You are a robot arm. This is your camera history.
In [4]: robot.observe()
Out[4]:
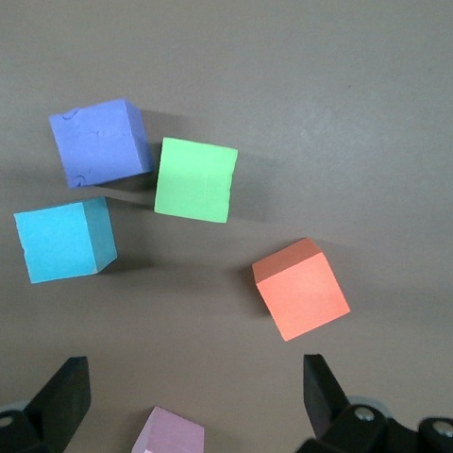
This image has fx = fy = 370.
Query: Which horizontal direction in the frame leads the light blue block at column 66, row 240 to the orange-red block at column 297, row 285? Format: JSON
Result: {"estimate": "right"}
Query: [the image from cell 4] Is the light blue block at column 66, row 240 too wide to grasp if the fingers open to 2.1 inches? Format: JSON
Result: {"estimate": true}
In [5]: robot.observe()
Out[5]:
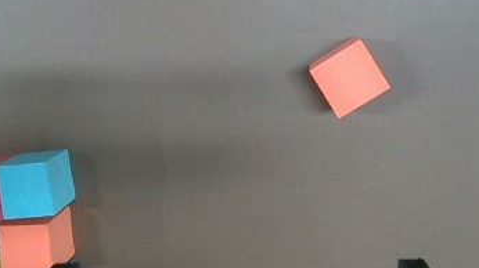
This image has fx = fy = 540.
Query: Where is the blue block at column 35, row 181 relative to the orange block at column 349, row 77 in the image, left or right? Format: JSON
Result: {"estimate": "left"}
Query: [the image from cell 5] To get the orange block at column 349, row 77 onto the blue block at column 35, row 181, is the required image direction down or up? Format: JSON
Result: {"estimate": "down"}
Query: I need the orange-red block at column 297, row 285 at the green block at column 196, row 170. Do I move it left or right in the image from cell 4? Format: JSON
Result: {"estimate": "left"}
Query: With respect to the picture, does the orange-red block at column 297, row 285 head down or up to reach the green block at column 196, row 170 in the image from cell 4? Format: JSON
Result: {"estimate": "up"}
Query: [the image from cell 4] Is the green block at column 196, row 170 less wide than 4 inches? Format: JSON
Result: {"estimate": true}
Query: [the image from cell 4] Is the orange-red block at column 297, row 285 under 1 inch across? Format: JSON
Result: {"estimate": false}
